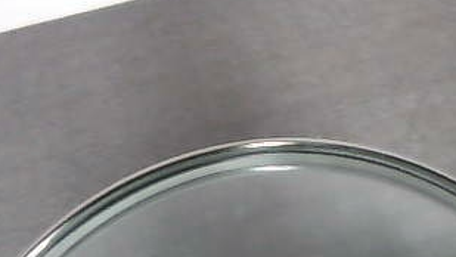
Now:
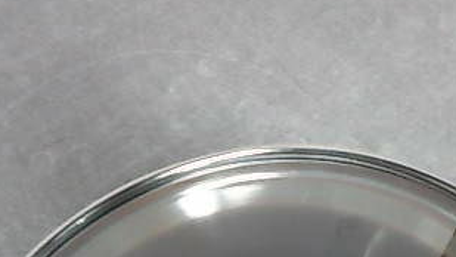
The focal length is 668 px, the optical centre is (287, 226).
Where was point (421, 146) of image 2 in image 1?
out of view
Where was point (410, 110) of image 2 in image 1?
out of view
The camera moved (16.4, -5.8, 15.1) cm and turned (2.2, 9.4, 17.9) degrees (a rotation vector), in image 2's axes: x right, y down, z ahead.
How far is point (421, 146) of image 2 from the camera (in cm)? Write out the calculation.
Match in image 1: out of view, so can't triangulate
Depth ~ 36.3 cm
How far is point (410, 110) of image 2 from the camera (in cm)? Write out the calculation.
Match in image 1: out of view, so can't triangulate
Depth ~ 37.5 cm
